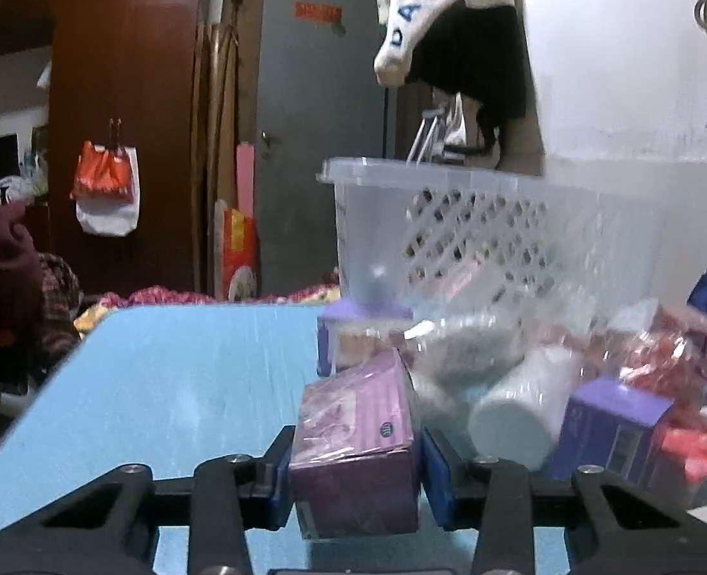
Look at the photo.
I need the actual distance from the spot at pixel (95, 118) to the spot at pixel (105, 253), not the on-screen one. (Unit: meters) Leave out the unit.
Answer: 0.70
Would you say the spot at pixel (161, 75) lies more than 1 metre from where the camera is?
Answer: yep
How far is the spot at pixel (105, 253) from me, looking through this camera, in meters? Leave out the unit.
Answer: 2.21
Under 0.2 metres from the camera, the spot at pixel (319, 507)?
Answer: yep
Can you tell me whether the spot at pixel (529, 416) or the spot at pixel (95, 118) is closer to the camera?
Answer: spot at pixel (529, 416)
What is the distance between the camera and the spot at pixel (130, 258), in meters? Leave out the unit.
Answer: 2.25
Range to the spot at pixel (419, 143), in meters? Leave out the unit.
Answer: 1.96
